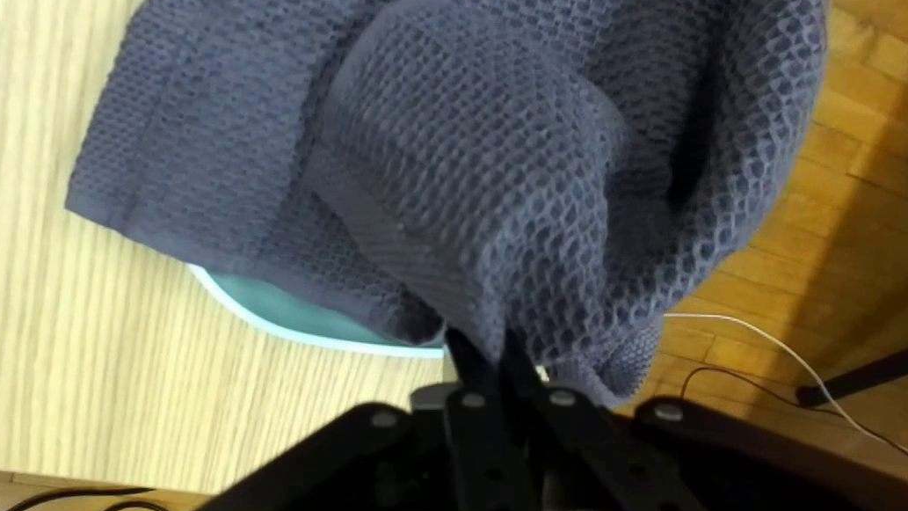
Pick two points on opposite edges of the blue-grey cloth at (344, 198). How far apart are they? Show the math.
Physical span ≈ 20.5 cm
Edge pixels: (68, 198), (773, 198)
Span in pixels = 773 − 68 = 705 px
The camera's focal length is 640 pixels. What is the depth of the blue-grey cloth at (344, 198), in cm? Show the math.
Depth = focal length × physical span / span in pixels = 640 × 20.5 / 705 = 18.6 cm
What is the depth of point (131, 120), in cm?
20.4
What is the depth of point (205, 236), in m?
0.223
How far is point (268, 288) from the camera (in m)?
0.249
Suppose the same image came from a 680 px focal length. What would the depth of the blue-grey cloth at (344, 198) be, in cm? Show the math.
Depth = focal length × physical span / span in pixels = 680 × 20.5 / 705 = 19.8 cm
